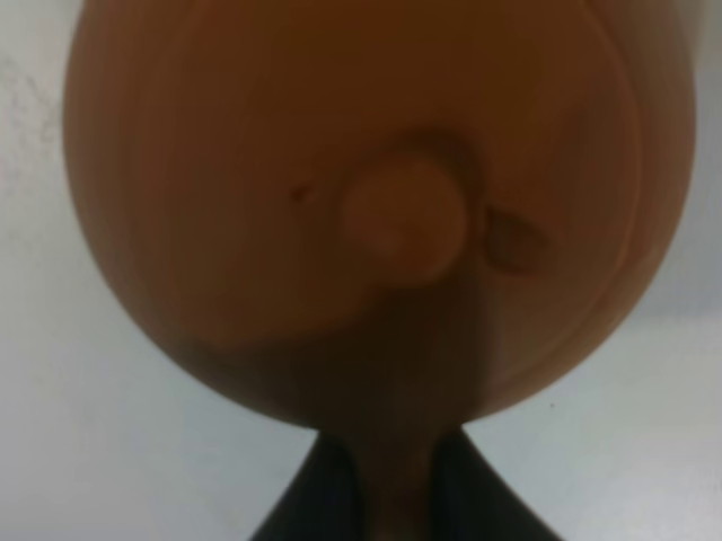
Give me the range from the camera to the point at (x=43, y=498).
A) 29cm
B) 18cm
B

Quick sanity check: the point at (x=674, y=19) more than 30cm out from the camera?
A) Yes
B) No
B

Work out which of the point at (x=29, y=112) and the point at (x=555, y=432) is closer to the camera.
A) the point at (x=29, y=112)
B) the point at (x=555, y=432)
A

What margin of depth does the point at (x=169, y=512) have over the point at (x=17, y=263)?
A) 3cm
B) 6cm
A

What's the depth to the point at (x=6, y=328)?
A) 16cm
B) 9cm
A

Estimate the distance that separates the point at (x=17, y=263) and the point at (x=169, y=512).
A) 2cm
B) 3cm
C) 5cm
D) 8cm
D

